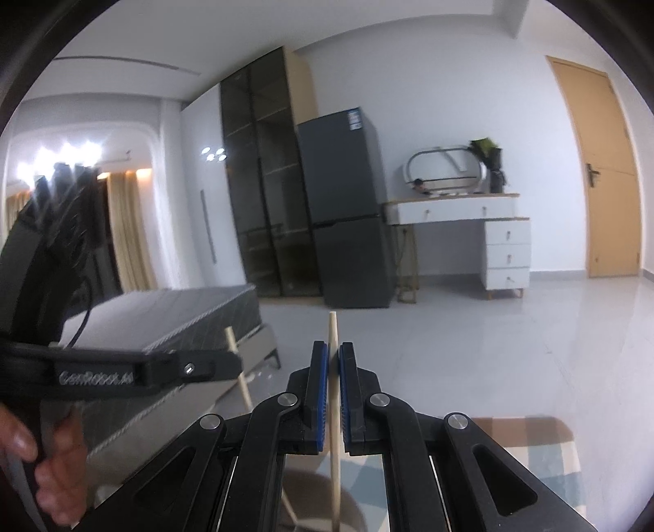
[INFO] the spot at pixel (214, 229) z distance from camera: 223 centimetres
[INFO] the spot at pixel (169, 338) distance from lens: 67 centimetres
[INFO] the spot at pixel (136, 294) depth from viewpoint: 154 centimetres
[INFO] the spot at pixel (169, 338) ↔ the spot at pixel (547, 308) distance: 198 centimetres
[INFO] the spot at pixel (233, 364) depth from viewpoint: 14 centimetres
[INFO] the spot at pixel (292, 174) depth from viewpoint: 175 centimetres
[INFO] est. distance the spot at pixel (292, 174) to the spot at pixel (371, 122): 74 centimetres
[INFO] the spot at pixel (547, 308) distance from lens: 119 centimetres
